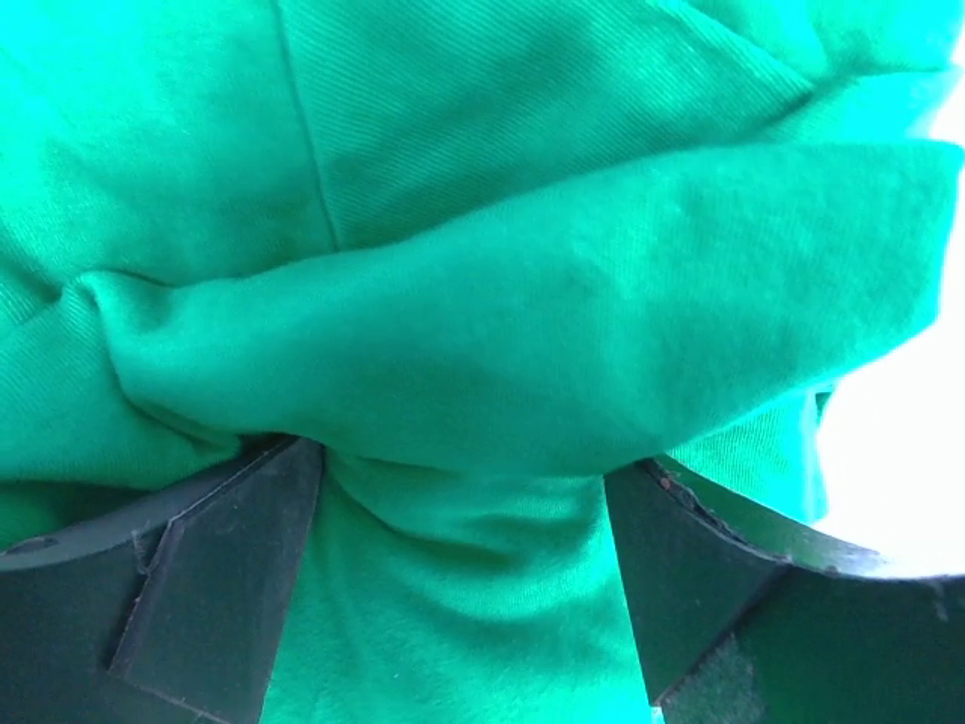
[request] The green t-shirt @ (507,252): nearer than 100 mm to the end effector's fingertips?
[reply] Yes
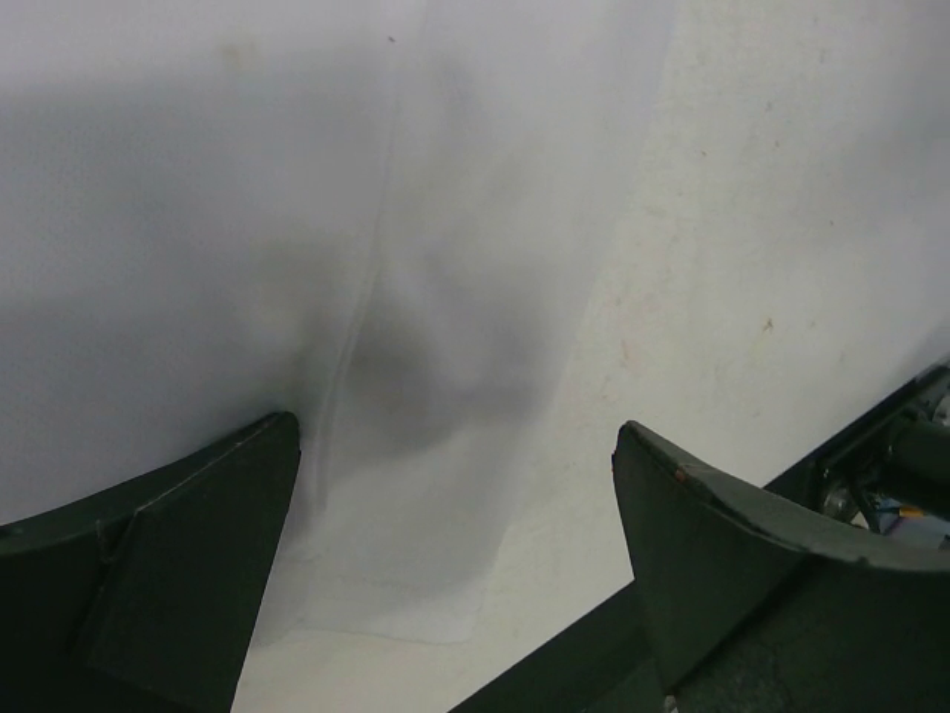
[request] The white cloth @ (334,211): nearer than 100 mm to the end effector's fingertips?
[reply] Yes
